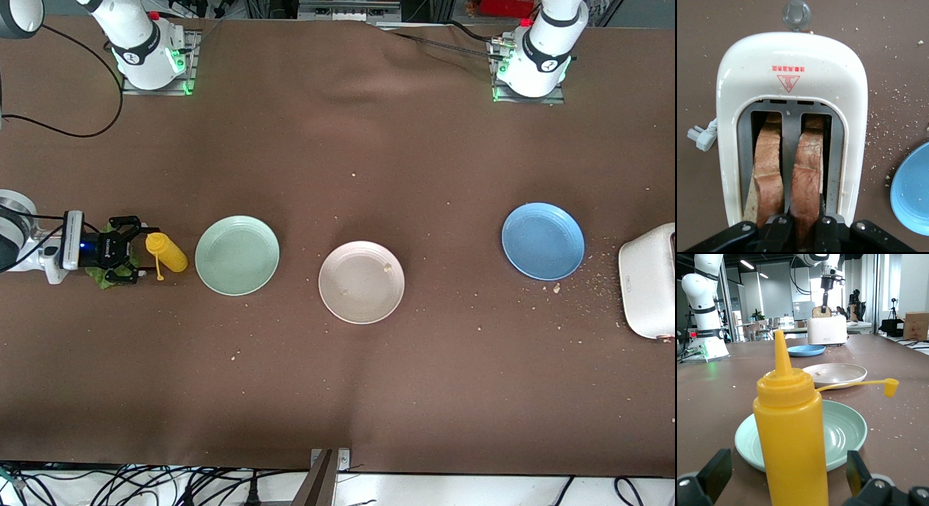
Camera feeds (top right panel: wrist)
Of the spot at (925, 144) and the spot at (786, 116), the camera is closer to the spot at (786, 116).
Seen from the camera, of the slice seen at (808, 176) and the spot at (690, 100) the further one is the spot at (690, 100).
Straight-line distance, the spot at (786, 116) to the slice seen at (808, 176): 5.7 cm.
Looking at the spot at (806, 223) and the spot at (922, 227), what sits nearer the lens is the spot at (806, 223).
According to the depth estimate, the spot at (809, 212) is 12.1 cm from the camera.
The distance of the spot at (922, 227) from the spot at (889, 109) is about 23.2 cm.
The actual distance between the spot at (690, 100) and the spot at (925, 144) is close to 37.4 cm.
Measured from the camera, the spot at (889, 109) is 31.7 cm away.
